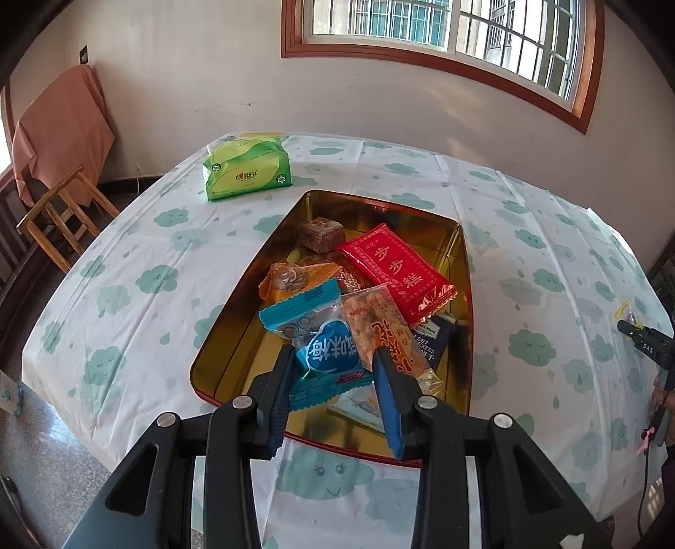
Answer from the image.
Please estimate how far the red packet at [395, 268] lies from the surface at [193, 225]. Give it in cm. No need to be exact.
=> Roughly 27 cm
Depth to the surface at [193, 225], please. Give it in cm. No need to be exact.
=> Roughly 31 cm
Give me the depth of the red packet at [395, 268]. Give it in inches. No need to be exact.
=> Roughly 9 in
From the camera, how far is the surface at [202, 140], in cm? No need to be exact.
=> Roughly 124 cm
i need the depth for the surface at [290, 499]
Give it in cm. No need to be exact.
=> Roughly 13 cm
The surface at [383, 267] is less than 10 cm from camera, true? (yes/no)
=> No
